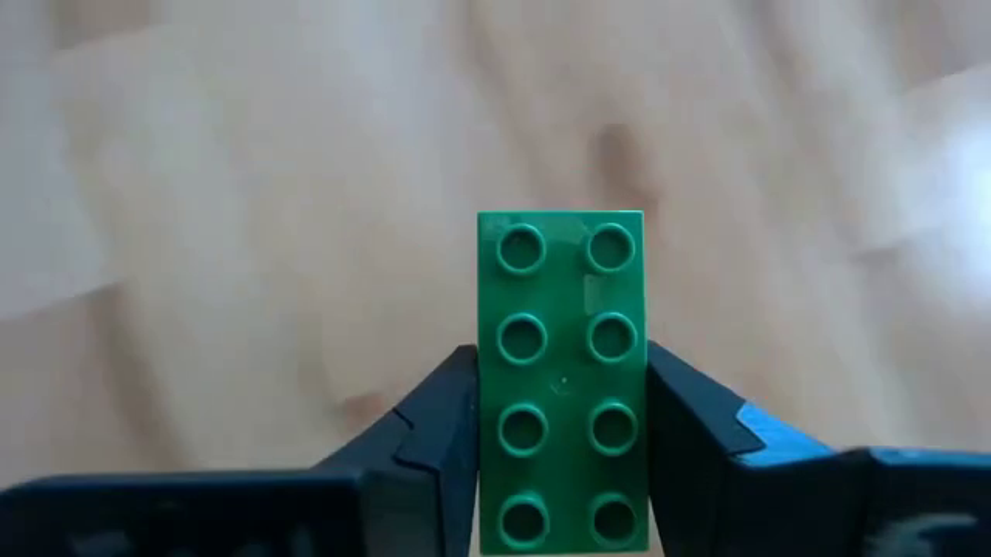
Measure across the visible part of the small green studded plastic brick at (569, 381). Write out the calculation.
Actual span ≈ 2.9 cm
Endpoints: (480, 383), (643, 381)
Span in pixels = √((643 − 480)² + (383 − 381)²) = 163 px
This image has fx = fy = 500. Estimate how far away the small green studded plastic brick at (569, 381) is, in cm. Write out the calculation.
Depth = focal length × actual span / span in pixels = 500 × 2.9 / 163 = 8.9 cm
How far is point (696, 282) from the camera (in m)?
0.173
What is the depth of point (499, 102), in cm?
16.8
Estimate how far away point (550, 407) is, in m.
0.086
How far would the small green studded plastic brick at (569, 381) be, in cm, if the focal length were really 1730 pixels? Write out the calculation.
Depth = focal length × actual span / span in pixels = 1730 × 2.9 / 163 = 30.8 cm
